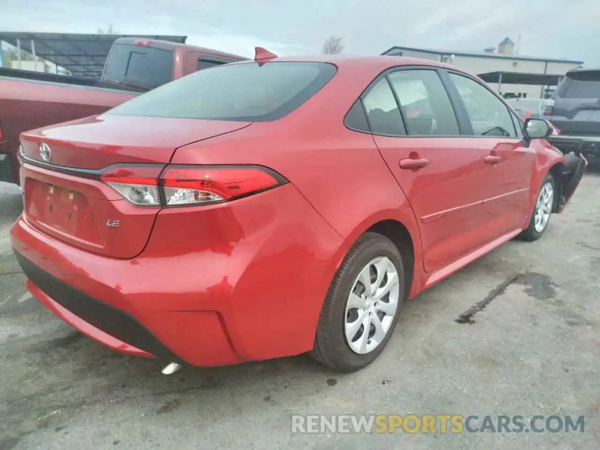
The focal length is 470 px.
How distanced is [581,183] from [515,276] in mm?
5340

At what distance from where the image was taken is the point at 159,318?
1706mm

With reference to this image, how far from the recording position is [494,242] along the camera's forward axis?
3.63m

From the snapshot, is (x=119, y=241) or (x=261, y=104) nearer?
(x=119, y=241)

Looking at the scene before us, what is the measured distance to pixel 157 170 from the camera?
1651 mm

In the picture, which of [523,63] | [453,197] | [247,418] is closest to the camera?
[247,418]

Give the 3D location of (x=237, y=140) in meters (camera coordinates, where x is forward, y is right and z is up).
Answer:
(1.77, -0.23, 0.32)

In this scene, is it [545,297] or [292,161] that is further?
[545,297]

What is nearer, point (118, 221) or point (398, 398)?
point (118, 221)

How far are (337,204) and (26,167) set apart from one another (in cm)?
147

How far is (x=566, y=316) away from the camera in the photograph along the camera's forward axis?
3.03 m

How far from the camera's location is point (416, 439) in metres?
1.95

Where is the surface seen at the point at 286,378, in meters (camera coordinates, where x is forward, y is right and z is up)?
(2.34, -0.07, -0.77)

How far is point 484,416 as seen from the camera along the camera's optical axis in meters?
2.08

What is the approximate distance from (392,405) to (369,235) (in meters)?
0.79

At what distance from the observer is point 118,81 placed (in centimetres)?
617

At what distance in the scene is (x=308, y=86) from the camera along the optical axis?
221 centimetres

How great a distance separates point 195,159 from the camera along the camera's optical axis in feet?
5.42

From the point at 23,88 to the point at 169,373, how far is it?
3.37m

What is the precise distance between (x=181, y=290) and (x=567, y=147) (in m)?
7.33

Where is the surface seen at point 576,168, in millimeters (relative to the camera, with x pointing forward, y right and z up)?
(4988, 2944, 601)

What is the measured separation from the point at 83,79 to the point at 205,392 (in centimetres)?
554

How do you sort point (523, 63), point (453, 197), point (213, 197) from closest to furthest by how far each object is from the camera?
point (213, 197)
point (453, 197)
point (523, 63)
